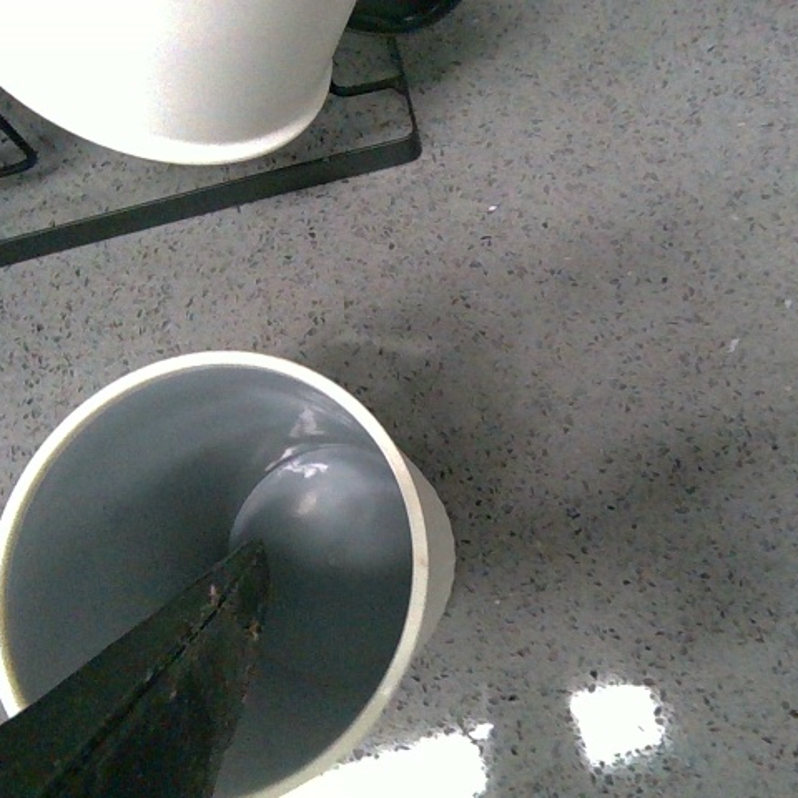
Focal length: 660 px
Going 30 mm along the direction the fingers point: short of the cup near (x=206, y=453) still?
yes
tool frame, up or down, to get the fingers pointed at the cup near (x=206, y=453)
down
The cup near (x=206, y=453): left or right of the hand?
left
